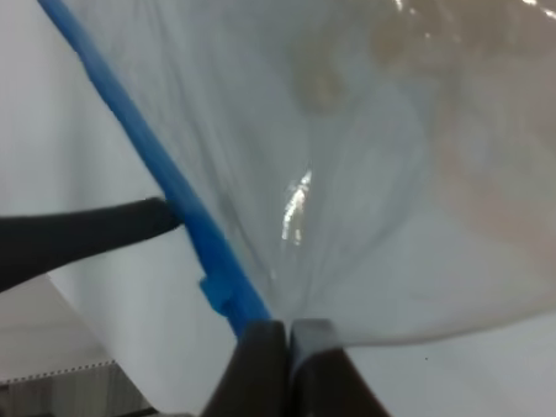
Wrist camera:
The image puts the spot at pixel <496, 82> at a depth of 24cm.
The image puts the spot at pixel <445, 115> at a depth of 26cm.
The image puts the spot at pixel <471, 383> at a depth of 26cm.
